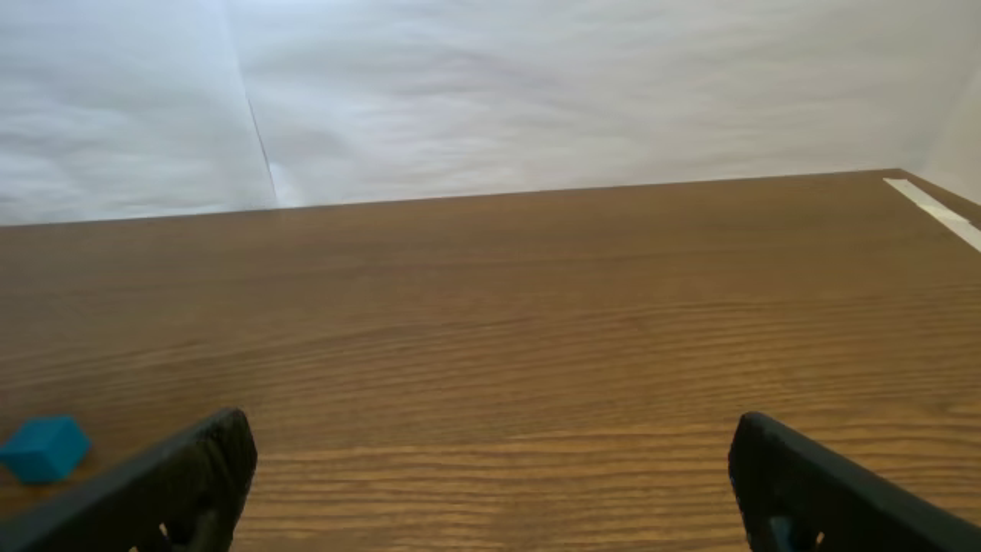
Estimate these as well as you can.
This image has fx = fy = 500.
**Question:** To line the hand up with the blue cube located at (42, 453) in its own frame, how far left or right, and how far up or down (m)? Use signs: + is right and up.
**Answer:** (-0.262, -0.152)

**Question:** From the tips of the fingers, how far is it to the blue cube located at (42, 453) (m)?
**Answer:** 0.330

